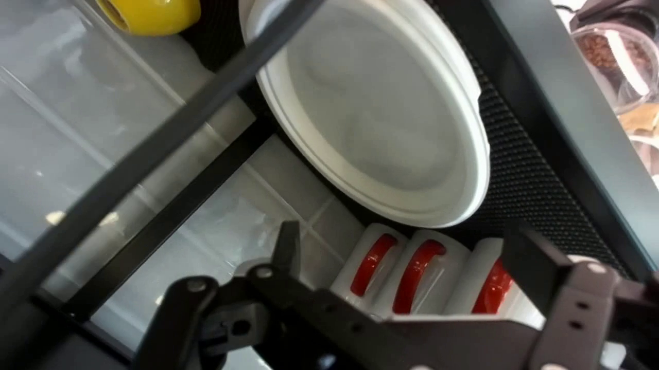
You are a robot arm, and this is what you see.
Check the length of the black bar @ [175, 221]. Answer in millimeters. Roughly 302mm at its longest.
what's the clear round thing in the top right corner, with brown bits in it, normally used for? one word storage
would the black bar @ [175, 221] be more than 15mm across yes
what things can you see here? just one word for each tub, handles, tiles, bars, jar, gripper
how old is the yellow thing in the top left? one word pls unknown
